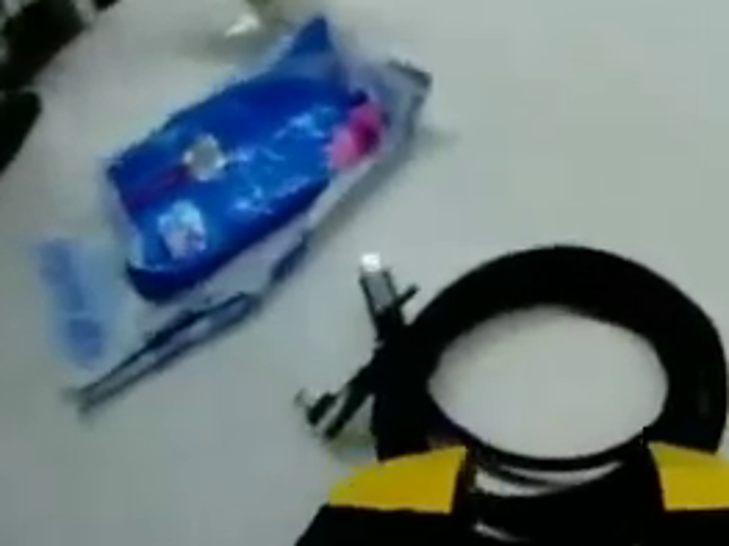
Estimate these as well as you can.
Query: How much farther off is the spot at (101, 31) than the spot at (622, 162)? Measure in centimeters. Tell me briefly.
Result: The extra depth of the spot at (101, 31) over the spot at (622, 162) is 33.8 centimetres.
Query: Estimate the camera's range to the spot at (145, 231). Measure in centimeters. Tell me briefly.
Result: Measured from the camera, the spot at (145, 231) is 24.9 centimetres away.
Query: What's the z-distance of the spot at (297, 394) from the camera? Measure in centimeters. Tell me briefly.
Result: The spot at (297, 394) appears at a camera distance of 20.3 centimetres.
